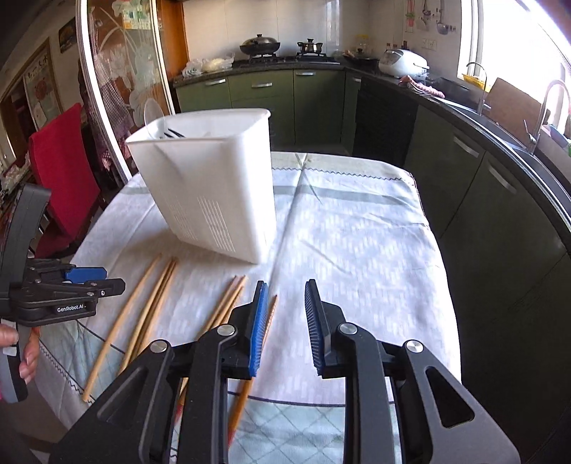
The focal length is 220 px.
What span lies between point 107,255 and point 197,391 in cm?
34.5

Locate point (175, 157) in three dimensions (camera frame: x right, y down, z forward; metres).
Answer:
(-0.088, -0.064, 0.156)

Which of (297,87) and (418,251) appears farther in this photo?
(297,87)

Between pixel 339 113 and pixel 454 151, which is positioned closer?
pixel 454 151

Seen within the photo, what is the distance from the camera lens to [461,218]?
599 mm

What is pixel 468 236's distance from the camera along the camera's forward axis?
1.889 feet

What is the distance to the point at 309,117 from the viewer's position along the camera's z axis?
1567 millimetres

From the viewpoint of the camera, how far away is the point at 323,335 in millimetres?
76

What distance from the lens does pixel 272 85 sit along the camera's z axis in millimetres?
1325

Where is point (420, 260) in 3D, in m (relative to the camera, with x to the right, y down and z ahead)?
(0.177, 0.032, 0.242)

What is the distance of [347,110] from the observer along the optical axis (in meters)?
1.446

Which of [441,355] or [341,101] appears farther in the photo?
[341,101]

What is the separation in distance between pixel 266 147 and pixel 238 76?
1.525 meters

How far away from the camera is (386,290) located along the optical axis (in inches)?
8.75

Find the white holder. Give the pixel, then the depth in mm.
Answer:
(214, 185), 169 mm

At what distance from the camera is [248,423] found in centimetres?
14.0

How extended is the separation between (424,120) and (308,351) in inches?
37.40

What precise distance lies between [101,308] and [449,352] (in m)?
0.435
